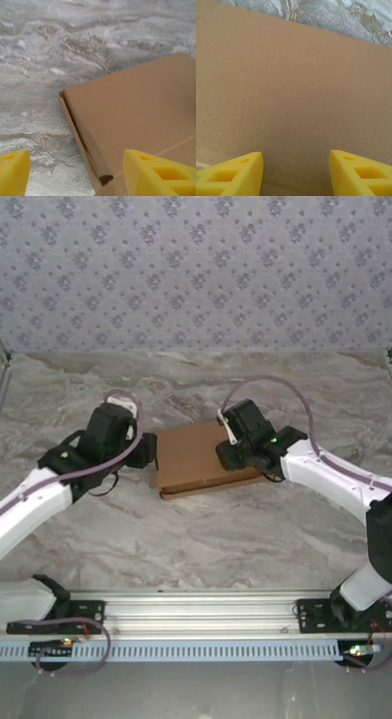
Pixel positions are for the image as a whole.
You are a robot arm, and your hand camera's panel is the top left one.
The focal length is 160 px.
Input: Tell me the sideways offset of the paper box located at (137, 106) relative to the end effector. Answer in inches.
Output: right by 3.8in
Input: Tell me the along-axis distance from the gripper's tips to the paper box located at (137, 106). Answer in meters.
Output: ~0.151m
